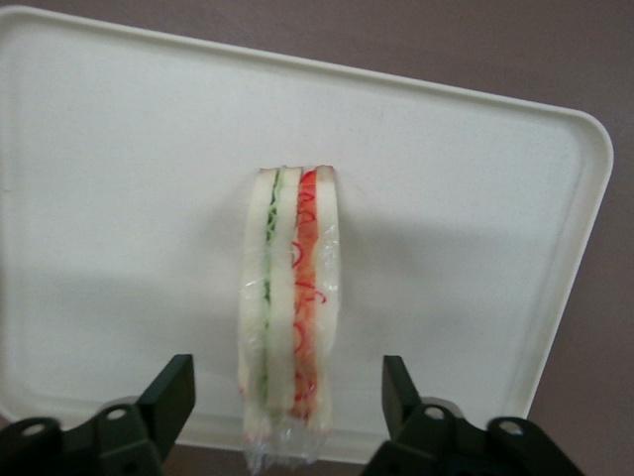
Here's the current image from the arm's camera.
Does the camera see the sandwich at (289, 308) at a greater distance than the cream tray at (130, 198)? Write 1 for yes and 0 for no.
0
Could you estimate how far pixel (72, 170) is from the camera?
0.237 meters
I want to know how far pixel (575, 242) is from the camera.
0.259 meters
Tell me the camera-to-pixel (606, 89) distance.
0.236 meters
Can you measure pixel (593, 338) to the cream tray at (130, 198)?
0.337 meters
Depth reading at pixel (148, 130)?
0.233 meters
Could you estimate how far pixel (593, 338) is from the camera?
0.279 meters
